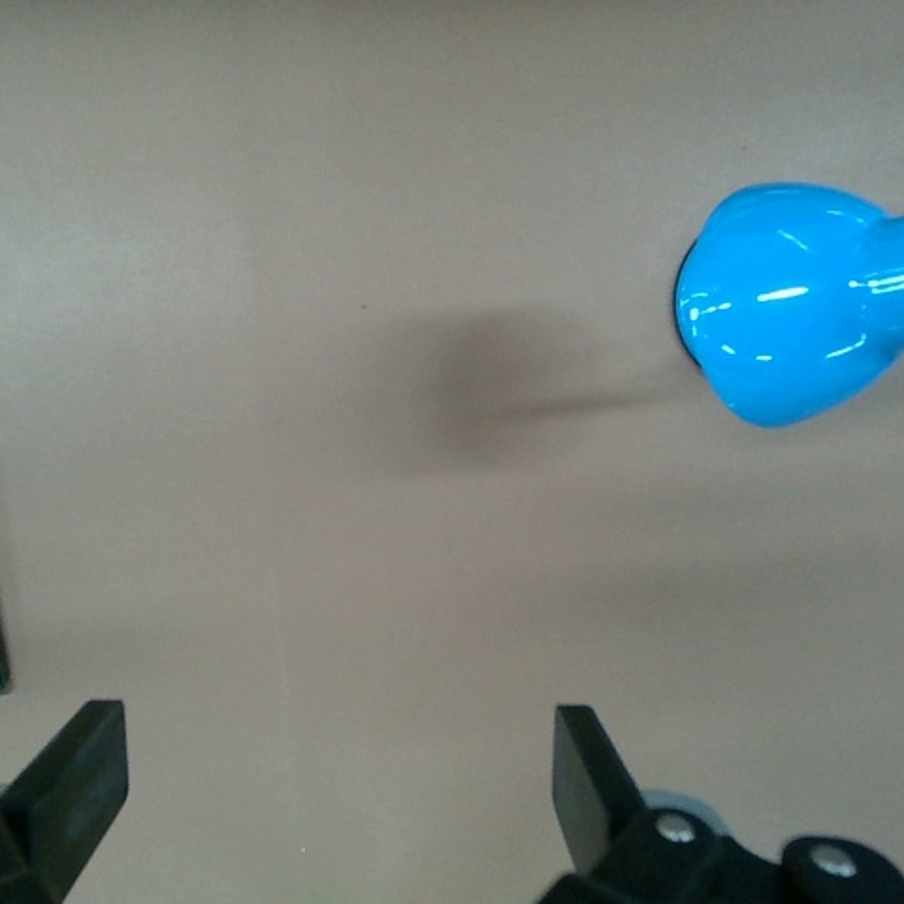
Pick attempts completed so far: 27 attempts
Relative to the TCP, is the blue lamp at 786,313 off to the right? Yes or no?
yes
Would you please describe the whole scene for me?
A glossy, bright blue rounded object, which looks like a lamp head, comes in from the right edge over a plain beige surface with soft shadows. Two dark gripper fingers are visible along the bottom, and a sliver of something dark shows at the left edge.
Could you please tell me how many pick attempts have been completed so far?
27 attempts
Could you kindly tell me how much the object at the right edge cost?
I can't tell its price from the photo
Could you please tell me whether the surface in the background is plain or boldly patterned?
Plain, with a few tiny specks
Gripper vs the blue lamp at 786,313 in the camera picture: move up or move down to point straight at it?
up
